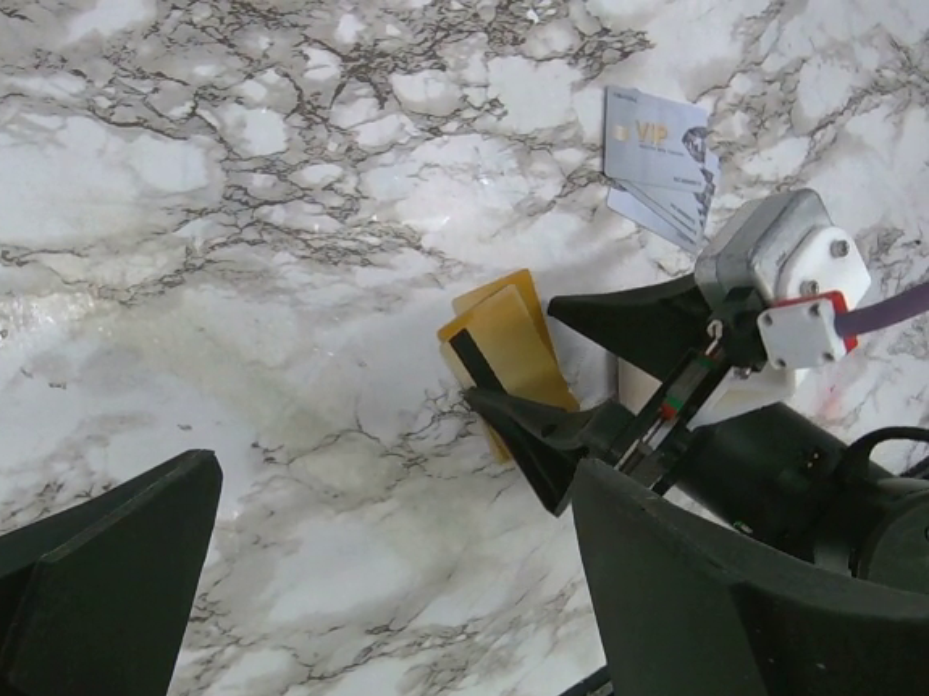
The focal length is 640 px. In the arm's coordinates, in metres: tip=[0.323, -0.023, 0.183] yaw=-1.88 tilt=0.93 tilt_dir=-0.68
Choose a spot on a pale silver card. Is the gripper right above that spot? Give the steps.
Pale silver card: at (655, 136)
Going straight down, the gripper lands at: (247, 424)
Error right in the image ≈ 0.249 m
Error up in the image ≈ 0.173 m
Image right, in the arm's axes = (cos(yaw), sin(yaw)) = (cos(-1.88), sin(-1.88)) = (-0.304, -0.953)
Image up, in the arm's axes = (-sin(yaw), cos(yaw)) = (0.953, -0.304)
Move = error right × image right + error up × image up = 0.249 × (-0.304, -0.953) + 0.173 × (0.953, -0.304) = (0.089, -0.290) m
Goal = tip + move = (0.323, -0.023) + (0.089, -0.290) = (0.412, -0.313) m
Length of the move = √(0.089² + (-0.290)²) = 0.303 m
Lined up (within 0.02 m)? 0.303 ≥ 0.02, so no
